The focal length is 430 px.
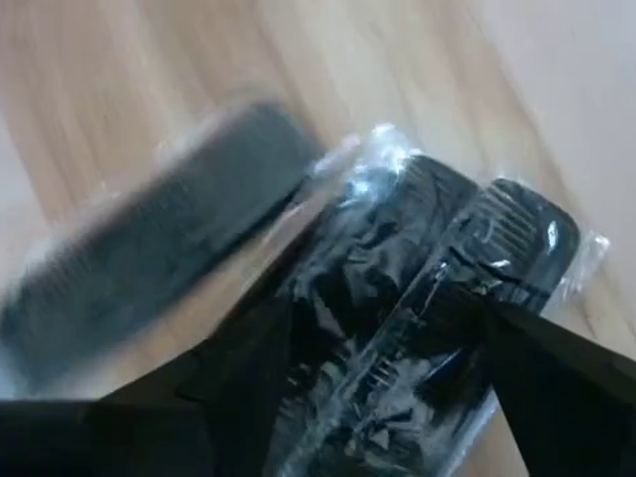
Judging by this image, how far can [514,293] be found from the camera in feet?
0.331

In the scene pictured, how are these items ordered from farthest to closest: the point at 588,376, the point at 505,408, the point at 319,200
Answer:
1. the point at 319,200
2. the point at 505,408
3. the point at 588,376

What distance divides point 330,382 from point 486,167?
2.64 inches

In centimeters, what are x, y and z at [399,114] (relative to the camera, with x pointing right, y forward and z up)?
(2.1, 11.1, 3.2)

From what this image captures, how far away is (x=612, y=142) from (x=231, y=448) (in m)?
0.114

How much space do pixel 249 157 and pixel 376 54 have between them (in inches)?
1.69

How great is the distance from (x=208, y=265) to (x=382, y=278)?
0.146 feet

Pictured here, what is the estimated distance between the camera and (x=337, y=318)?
104mm

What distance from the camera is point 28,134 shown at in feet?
0.391

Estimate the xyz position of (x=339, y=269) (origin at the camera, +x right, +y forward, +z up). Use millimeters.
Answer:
(5, 104, -8)

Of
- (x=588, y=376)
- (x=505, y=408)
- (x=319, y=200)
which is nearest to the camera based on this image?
(x=588, y=376)

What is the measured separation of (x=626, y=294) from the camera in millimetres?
105

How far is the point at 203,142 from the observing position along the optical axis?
0.377 ft

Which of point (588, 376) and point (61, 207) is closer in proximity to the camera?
point (588, 376)

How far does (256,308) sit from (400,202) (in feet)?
0.139

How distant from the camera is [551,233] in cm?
10.1

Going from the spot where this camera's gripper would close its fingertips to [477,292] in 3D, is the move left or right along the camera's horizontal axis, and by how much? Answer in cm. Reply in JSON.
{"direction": "right", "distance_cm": 2.0}

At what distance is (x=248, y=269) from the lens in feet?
0.368

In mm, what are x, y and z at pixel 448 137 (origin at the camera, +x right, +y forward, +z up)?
(34, 110, 26)

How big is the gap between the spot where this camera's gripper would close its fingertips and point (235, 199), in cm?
4.9

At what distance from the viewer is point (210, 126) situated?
0.115 m

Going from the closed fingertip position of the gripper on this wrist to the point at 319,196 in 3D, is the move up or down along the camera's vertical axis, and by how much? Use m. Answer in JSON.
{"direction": "up", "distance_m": 0.030}

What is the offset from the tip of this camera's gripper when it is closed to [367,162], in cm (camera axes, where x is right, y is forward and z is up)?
(-0.5, 0.3, 3.9)

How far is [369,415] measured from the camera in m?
0.102

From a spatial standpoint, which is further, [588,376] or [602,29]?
[602,29]

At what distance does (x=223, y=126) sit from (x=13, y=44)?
0.061 metres
